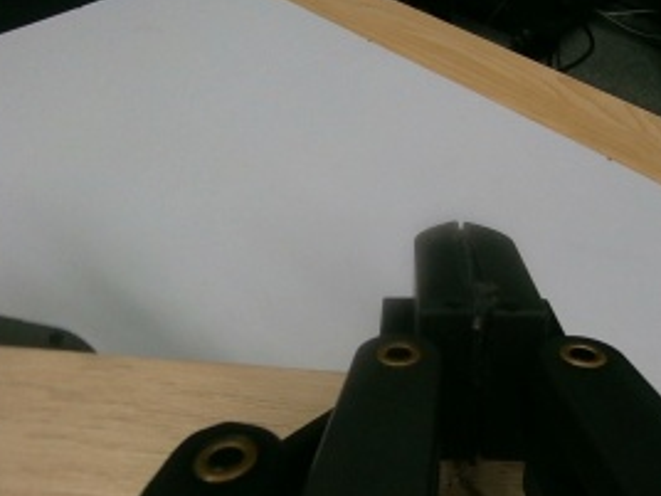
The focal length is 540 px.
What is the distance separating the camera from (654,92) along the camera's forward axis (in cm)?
140.6

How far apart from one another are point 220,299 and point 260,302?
0.018 meters

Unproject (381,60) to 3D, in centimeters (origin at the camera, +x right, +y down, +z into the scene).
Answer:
(3.7, -13.6, 38.5)

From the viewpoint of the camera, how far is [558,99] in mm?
379

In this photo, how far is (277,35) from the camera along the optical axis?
0.415m

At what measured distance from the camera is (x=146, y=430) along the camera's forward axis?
3.11 inches

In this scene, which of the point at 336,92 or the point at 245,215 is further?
the point at 336,92

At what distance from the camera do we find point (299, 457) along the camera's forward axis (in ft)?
0.203

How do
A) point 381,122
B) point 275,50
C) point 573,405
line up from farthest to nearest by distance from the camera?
point 275,50
point 381,122
point 573,405

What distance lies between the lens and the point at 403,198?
11.56 inches

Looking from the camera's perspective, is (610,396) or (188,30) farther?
(188,30)

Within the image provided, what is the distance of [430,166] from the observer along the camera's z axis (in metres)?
0.309

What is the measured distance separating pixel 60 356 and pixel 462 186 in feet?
0.802

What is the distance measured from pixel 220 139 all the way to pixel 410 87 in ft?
0.428

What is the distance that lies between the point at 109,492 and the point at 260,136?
28.2cm

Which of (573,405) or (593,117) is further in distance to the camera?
(593,117)

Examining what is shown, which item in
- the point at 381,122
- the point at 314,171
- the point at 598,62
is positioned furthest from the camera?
the point at 598,62

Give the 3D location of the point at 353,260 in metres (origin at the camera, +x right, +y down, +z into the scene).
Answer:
(0.012, 0.006, 0.268)

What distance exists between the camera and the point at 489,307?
0.076m

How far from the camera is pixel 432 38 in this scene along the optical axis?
442mm

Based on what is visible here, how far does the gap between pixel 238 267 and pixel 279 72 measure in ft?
0.566

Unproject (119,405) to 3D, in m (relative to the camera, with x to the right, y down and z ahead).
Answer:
(-0.030, 0.023, 0.081)

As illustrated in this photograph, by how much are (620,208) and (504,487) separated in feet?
0.814
